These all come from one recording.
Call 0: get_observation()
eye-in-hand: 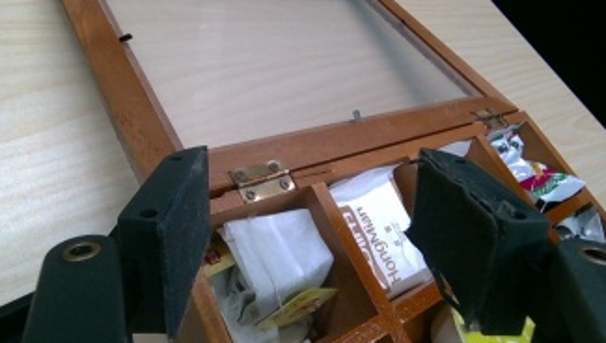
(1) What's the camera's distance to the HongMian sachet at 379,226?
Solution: approximately 195 millimetres
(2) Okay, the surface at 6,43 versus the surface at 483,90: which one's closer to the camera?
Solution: the surface at 6,43
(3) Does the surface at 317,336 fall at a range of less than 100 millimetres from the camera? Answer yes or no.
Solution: no
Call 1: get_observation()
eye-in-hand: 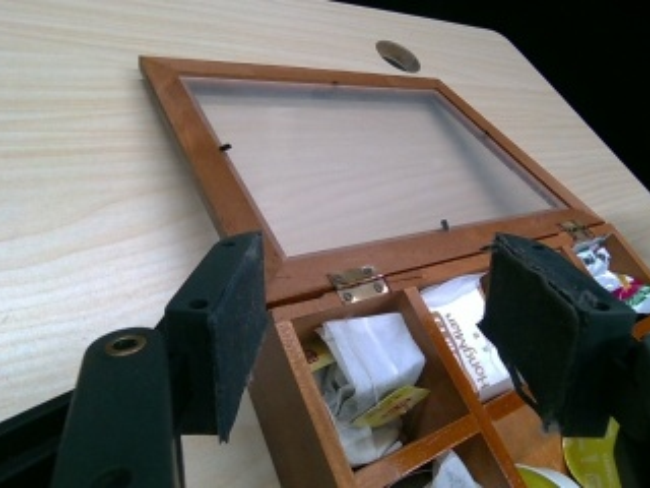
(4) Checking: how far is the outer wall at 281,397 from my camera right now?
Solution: approximately 162 millimetres
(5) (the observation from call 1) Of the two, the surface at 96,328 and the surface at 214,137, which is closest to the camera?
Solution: the surface at 96,328
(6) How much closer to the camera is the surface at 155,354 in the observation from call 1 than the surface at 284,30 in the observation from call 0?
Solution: 234 millimetres
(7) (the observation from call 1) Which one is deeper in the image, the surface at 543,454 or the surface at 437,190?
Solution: the surface at 437,190
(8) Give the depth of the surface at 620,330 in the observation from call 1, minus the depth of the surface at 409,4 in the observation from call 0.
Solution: -347 millimetres
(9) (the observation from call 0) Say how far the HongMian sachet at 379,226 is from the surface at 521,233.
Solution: approximately 124 millimetres
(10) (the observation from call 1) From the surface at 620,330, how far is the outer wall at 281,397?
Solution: approximately 120 millimetres
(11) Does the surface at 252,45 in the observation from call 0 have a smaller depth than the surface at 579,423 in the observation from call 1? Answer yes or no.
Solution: no
